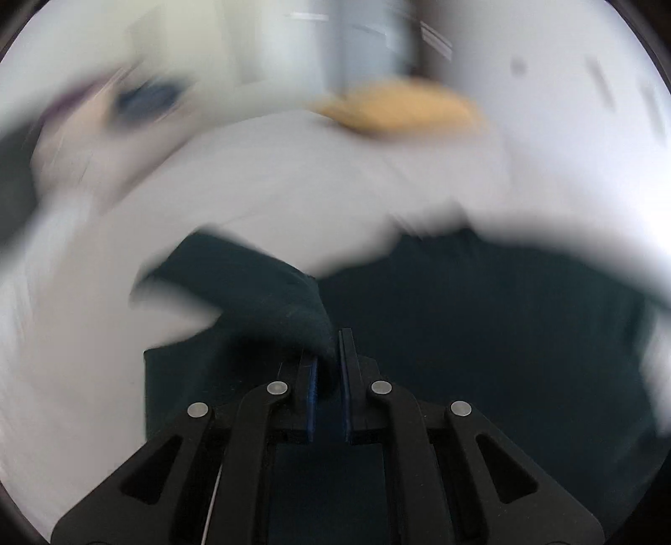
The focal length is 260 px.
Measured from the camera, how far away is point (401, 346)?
0.21 meters

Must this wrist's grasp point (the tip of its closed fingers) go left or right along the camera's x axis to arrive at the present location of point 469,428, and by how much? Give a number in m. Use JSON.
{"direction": "right", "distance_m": 0.040}

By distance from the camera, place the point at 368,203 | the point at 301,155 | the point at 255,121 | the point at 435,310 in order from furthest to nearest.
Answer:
the point at 255,121 > the point at 301,155 > the point at 368,203 > the point at 435,310

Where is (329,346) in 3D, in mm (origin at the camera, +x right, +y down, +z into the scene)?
(-1, 32, 109)

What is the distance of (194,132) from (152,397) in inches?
41.38

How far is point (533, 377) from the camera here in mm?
175

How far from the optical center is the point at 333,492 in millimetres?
133

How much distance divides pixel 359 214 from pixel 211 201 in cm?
27.6

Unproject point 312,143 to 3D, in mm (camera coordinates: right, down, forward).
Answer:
(-49, -343, 621)

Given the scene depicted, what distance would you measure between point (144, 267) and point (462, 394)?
0.43m

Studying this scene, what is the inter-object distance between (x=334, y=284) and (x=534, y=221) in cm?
39.3

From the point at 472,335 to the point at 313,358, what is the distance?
0.18 meters

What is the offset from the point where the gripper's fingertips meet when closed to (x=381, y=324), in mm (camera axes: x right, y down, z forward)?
(47, 13, 101)

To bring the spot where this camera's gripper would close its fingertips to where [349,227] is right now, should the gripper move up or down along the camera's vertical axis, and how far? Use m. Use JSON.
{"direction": "up", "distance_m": 0.097}

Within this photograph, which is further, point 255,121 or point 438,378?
point 255,121

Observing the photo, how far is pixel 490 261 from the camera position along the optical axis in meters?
0.28

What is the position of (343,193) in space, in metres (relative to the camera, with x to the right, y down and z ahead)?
(0.022, -0.136, 0.426)

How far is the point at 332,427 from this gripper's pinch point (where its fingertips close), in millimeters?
91

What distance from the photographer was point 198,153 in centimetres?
66.7

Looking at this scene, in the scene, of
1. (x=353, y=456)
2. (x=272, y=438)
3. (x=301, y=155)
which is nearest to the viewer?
(x=272, y=438)

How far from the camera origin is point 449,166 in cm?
50.2

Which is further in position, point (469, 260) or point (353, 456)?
point (469, 260)

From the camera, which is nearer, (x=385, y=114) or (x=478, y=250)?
(x=478, y=250)

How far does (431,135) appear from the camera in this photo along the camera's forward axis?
0.65 meters

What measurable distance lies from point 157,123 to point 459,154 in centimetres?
94.9

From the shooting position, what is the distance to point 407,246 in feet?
1.00

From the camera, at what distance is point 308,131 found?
2.362 ft
